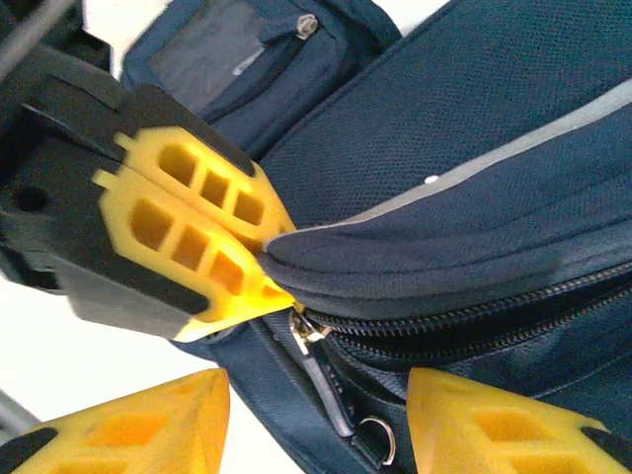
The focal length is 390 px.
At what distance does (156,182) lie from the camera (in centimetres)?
9.6

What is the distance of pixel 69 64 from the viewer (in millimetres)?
90

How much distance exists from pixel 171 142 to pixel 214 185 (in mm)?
17

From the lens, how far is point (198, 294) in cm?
9.7

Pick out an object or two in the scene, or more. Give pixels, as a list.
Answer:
- zipper (474, 321)
- bag (474, 118)

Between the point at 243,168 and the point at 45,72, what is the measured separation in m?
0.052

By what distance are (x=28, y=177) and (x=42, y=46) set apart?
3.3 centimetres

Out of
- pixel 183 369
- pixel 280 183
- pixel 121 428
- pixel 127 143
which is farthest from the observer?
pixel 183 369

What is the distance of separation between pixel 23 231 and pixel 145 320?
0.035 metres

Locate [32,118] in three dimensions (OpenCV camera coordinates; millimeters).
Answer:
(-63, -27, 85)

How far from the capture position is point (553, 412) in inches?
2.70

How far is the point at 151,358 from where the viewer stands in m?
0.285

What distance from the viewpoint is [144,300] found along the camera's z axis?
0.294 ft

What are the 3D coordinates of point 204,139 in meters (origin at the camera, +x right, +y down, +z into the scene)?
(-0.031, -0.028, 0.109)

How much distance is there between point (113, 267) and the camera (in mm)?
84

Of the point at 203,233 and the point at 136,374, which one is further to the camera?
the point at 136,374

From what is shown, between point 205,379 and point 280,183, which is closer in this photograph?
point 205,379

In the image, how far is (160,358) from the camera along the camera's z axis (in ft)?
0.926
